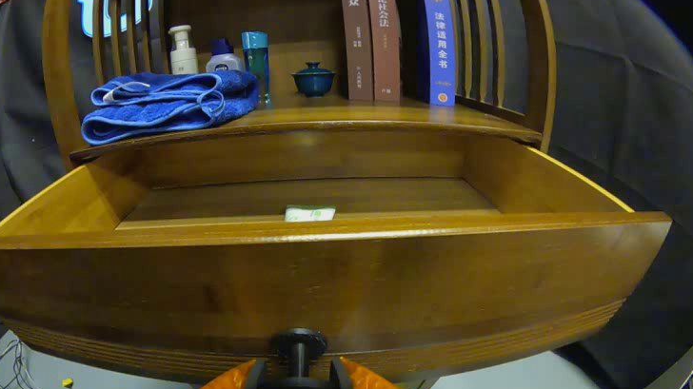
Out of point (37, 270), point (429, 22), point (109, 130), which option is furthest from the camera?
point (429, 22)

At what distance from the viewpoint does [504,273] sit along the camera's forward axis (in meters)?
0.134

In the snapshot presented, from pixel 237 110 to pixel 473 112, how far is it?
11.76 inches

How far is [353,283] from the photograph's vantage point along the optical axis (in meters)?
0.125

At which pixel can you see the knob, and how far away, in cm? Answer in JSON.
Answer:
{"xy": [298, 346], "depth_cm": 12.7}

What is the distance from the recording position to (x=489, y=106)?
1.309ft

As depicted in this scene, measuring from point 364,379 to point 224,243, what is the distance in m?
0.087

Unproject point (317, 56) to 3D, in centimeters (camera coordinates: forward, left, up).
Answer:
(54.8, 4.5, 31.0)

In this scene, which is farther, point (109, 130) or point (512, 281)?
point (109, 130)

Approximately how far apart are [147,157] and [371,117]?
1.041 ft

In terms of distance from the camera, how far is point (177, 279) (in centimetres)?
11.4

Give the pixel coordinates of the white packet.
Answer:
[310, 213]

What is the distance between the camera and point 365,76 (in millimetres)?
433

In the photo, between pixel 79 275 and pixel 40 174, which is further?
pixel 40 174

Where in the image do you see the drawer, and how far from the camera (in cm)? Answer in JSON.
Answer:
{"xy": [313, 265], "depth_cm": 11.9}

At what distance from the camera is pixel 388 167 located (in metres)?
0.426

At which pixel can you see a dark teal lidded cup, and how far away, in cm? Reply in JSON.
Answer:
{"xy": [313, 79], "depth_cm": 46.1}

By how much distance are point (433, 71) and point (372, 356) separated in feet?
1.408

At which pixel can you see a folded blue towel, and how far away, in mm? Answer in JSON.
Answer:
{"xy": [168, 105], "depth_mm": 261}

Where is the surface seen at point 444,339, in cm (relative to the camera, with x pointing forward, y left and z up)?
(14.7, -5.6, -8.7)

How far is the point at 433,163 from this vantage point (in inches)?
16.91

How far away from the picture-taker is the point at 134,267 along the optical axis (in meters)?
0.109
